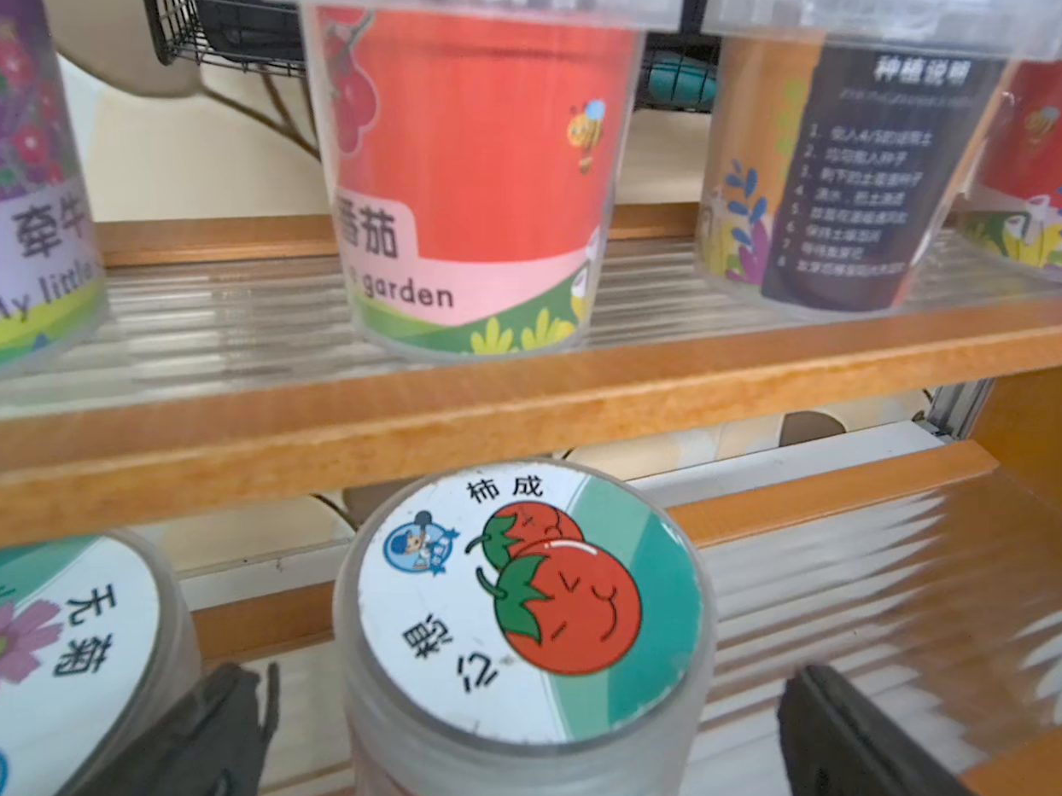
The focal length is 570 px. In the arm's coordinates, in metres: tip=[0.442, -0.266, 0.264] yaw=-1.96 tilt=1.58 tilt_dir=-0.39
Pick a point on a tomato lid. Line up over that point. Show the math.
Tomato lid: pixel (523, 614)
Where the gripper would land: (522, 731)
Gap right in the picture ~ 0.000 m
Gap up in the picture ~ 0.022 m
Picture right, in the arm's axes = (cos(yaw), sin(yaw)) = (cos(-1.96), sin(-1.96)) = (-0.379, -0.925)
Picture up, in the arm's axes = (-sin(yaw), cos(yaw)) = (0.925, -0.379)
Move = gap right * picture right + gap up * picture up = 0.000 * (-0.379, -0.925) + 0.022 * (0.925, -0.379) = (0.020, -0.008) m
New position = tip + move = (0.442, -0.266) + (0.020, -0.008) = (0.462, -0.274) m
Distance to move = sqrt(0.020**2 + (-0.008)**2) = 0.022 m
Lined up already (within 0.02 m)? 0.022 >= 0.02, so no
